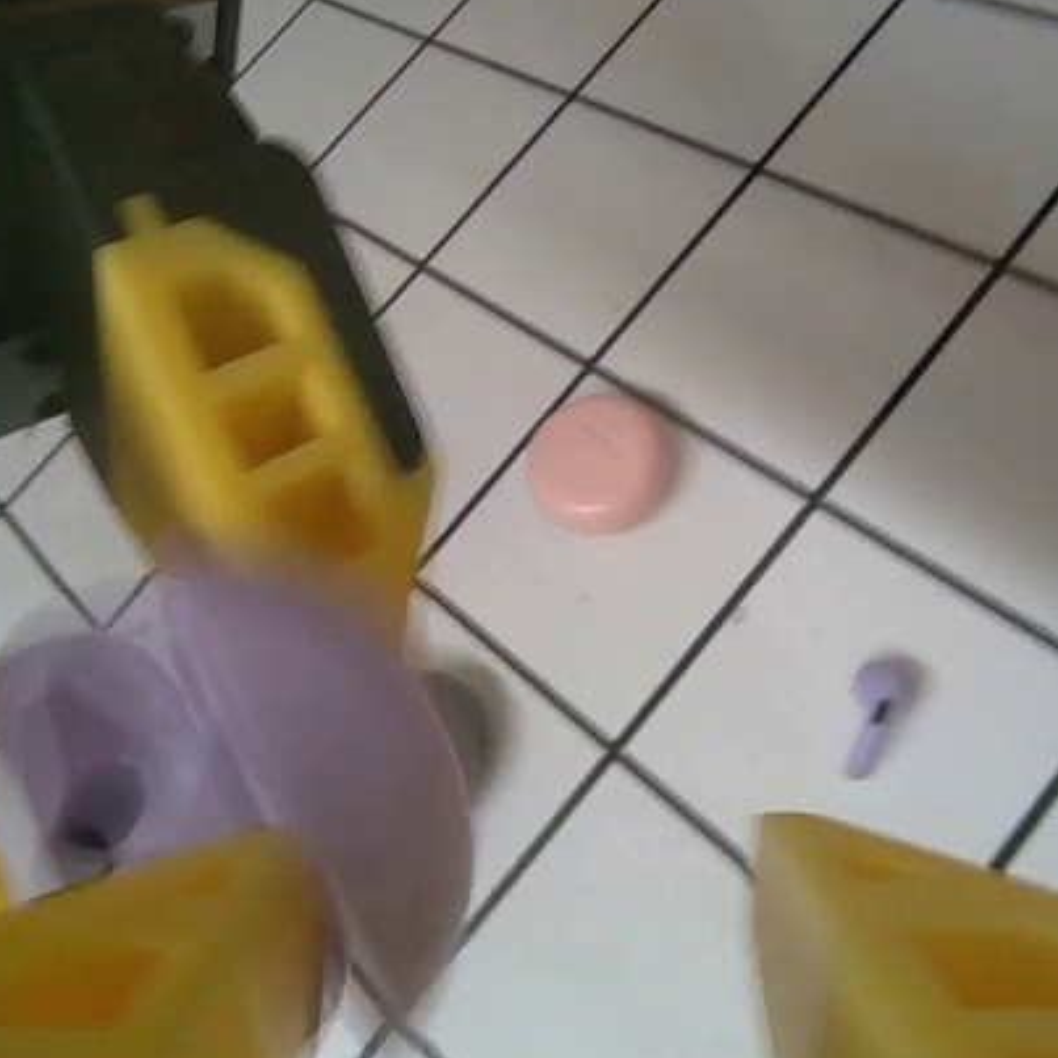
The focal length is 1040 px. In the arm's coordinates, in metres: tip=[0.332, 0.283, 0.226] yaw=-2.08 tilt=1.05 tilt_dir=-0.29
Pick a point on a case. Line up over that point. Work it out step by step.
Case: at (95, 770)
Where the gripper would land: (829, 1024)
Gap right in the image ≈ -0.037 m
Gap up in the image ≈ 0.009 m
Image right, in the arm's axes = (cos(yaw), sin(yaw)) = (cos(-2.08), sin(-2.08)) = (-0.487, -0.873)
Image up, in the arm's axes = (-sin(yaw), cos(yaw)) = (0.873, -0.487)
Move = gap right × image right + gap up × image up = -0.037 × (-0.487, -0.873) + 0.009 × (0.873, -0.487) = (0.026, 0.028) m
Goal = tip + move = (0.332, 0.283) + (0.026, 0.028) = (0.358, 0.311) m
Length of the move = √(0.026² + 0.028²) = 0.038 m
Already lined up (within 0.02 m)? 0.038 ≥ 0.02, so no
